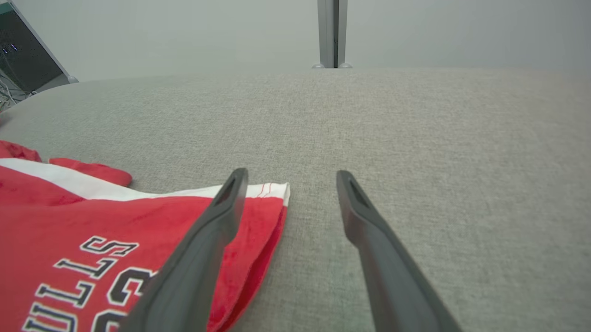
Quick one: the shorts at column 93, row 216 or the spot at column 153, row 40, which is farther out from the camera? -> Probably the spot at column 153, row 40.
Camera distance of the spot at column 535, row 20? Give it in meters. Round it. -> Approximately 0.41 meters.
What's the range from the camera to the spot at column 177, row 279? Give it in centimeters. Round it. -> 6 centimeters, roughly.
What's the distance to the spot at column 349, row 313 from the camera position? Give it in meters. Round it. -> I'd estimate 0.11 meters.
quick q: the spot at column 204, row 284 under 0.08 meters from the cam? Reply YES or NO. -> YES
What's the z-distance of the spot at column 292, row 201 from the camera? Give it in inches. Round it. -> About 6 inches from the camera.
